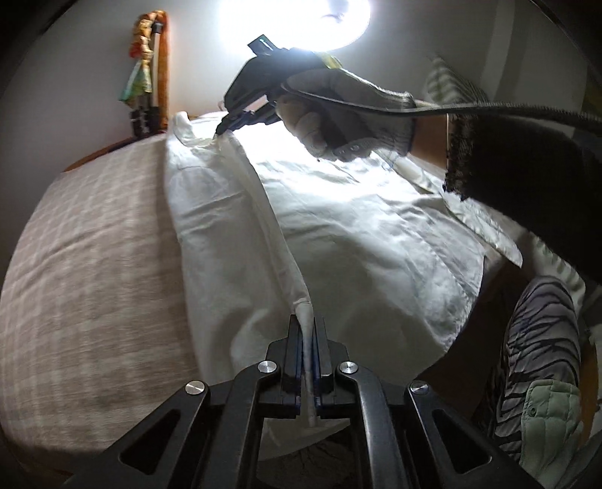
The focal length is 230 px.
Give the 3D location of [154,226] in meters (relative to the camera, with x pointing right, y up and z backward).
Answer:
(-0.158, 0.037, -0.208)

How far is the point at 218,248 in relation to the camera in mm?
177

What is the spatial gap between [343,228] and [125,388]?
9.40 inches

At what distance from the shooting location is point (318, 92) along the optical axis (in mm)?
179

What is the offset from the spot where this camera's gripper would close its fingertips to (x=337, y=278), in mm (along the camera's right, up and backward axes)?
(28, 20, -59)

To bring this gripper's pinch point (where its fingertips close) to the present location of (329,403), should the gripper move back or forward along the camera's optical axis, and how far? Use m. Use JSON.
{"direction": "back", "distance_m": 0.065}

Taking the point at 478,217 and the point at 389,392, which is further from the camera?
the point at 478,217

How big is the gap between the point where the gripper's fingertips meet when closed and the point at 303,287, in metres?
0.020

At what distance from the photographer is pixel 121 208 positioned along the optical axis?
0.221 metres

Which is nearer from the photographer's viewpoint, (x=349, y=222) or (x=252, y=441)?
(x=252, y=441)

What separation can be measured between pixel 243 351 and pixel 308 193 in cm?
19.7

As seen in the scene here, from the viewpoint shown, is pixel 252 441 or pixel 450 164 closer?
pixel 252 441

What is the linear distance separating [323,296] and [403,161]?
316 millimetres

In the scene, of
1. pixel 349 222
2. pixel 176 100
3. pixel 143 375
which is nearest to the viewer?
pixel 143 375

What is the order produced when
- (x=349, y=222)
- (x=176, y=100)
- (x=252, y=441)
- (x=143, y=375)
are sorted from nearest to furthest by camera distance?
(x=252, y=441) → (x=143, y=375) → (x=349, y=222) → (x=176, y=100)

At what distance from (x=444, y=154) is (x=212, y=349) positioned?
0.235 m

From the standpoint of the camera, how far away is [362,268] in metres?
0.200

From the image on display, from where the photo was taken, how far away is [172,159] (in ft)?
0.837

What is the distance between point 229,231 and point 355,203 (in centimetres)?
15.8

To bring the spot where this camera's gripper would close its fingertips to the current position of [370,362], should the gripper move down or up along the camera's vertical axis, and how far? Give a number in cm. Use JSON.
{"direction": "down", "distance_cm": 3.8}

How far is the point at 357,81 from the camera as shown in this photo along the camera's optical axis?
161mm

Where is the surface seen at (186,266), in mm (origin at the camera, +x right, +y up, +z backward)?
(-93, -4, -167)

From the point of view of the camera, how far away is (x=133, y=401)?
3.98 inches

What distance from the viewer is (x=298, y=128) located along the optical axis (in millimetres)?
198

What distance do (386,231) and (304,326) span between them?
172 mm

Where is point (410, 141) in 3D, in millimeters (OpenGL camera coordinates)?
(93, 105, -168)

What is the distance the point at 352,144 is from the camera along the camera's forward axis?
18.3 centimetres
